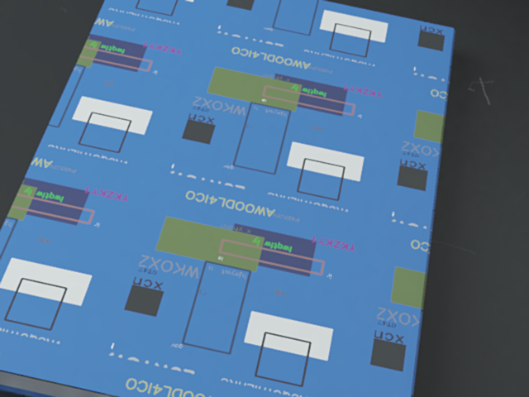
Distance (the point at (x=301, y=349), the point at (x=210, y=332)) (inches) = 1.3
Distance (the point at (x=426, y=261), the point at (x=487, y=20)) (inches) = 7.1
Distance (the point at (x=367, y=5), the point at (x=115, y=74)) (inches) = 5.8
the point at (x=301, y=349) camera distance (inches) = 16.9
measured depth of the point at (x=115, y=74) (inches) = 20.3
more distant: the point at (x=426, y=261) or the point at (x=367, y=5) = point at (x=367, y=5)
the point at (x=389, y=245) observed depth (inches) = 18.4
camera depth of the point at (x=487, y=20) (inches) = 23.4
